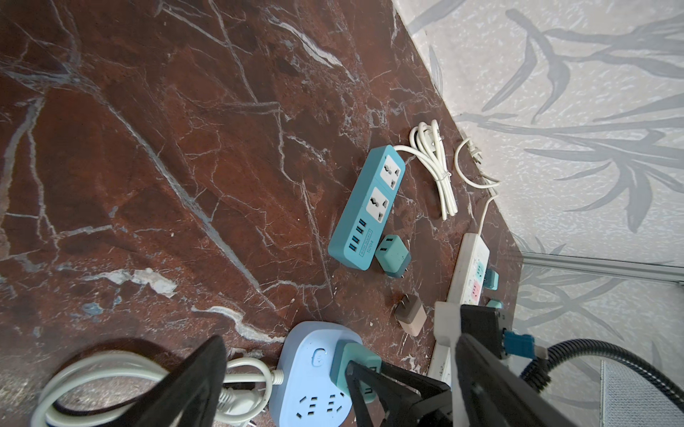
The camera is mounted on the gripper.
Is the end effector offset to the right relative to the brown-and-pink adapter @ (409, 314)? (Y/N)
=> N.
The gripper should back off from the teal power strip; which way should it move sideways?
=> Left.
In screen terms, is the teal power strip up or down from the brown-and-pink adapter @ (409, 314)?
=> Up.
The teal adapter @ (392, 254) needs to end up where the brown-and-pink adapter @ (409, 314) is; how far left/right, up/down and forward/back should it go by the camera's axes?
=> Right by 1.2 inches, down by 3.5 inches, forward by 1.0 inches.
